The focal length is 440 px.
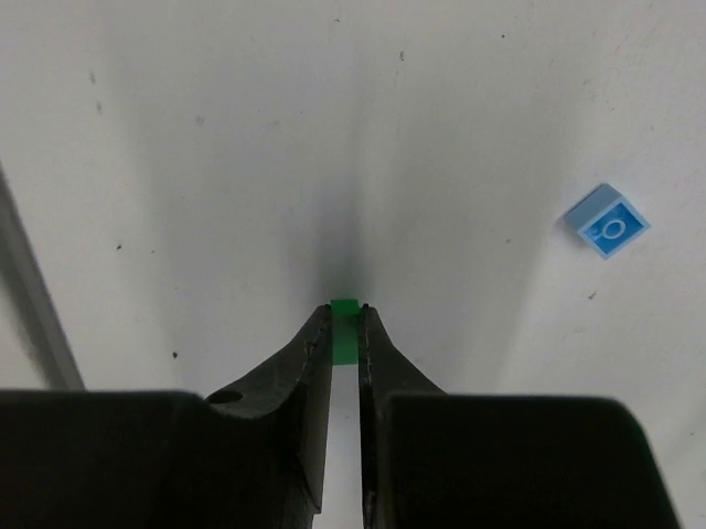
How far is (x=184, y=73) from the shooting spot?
0.114m

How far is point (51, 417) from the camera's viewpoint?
3.3cm

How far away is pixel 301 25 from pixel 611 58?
3.22 inches

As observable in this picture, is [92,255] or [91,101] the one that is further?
[92,255]

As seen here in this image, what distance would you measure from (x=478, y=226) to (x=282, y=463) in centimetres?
10.6

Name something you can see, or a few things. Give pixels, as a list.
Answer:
- small green brick (346, 331)

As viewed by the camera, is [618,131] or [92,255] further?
[92,255]

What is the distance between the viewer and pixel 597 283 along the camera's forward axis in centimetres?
15.4

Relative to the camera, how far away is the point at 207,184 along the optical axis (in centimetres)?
13.1

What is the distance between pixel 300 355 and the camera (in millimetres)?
98

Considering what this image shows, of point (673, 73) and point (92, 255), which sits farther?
point (92, 255)

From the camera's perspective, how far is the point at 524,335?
0.547 feet

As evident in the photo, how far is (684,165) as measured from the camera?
0.426 ft

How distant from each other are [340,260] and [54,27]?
0.099 metres

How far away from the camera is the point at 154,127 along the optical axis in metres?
0.122

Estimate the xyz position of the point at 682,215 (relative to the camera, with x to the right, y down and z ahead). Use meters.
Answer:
(0.104, -0.015, 0.139)

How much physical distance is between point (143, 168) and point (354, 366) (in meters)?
0.089

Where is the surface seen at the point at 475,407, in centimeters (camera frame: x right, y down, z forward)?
(0.9, 1.1, 3.3)
